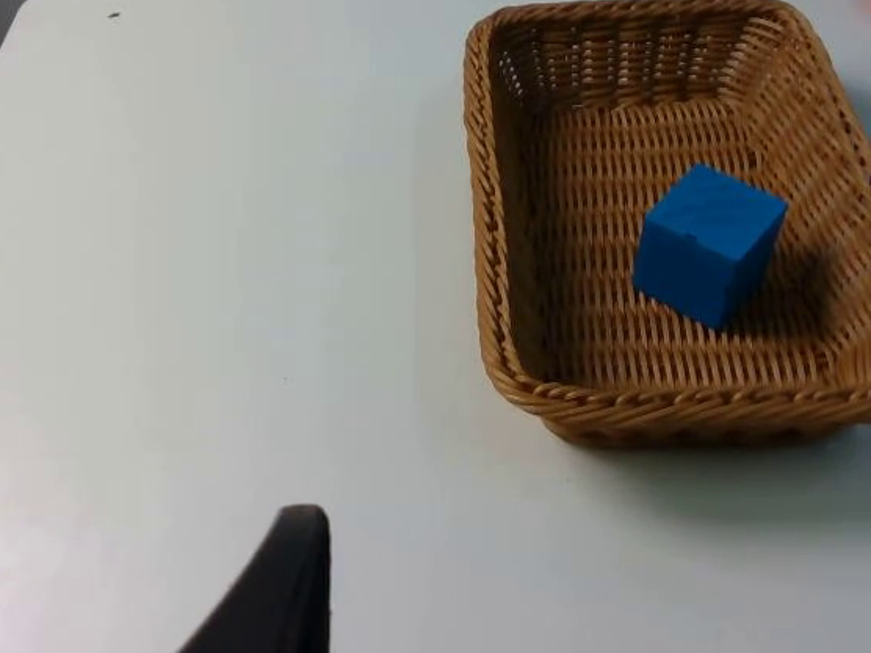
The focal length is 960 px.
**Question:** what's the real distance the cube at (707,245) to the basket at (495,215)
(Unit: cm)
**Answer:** 10.1

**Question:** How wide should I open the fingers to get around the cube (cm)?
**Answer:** 6.7

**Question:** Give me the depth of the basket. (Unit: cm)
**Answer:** 48.3

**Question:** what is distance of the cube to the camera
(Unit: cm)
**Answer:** 45.9

